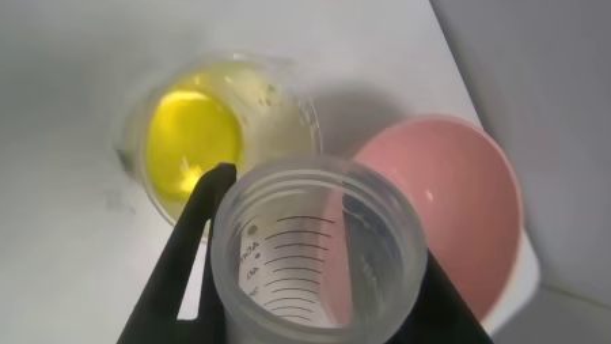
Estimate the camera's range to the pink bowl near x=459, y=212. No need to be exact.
Roughly 328 mm
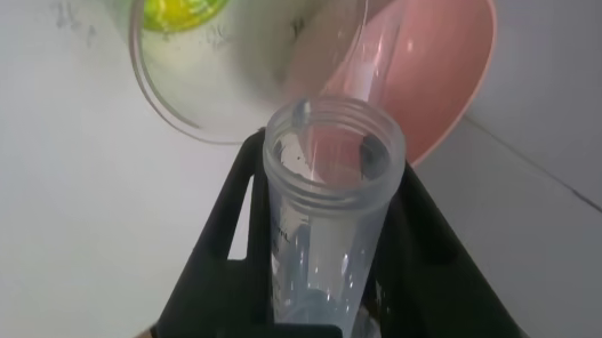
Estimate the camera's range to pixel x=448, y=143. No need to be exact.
Roughly 497 mm
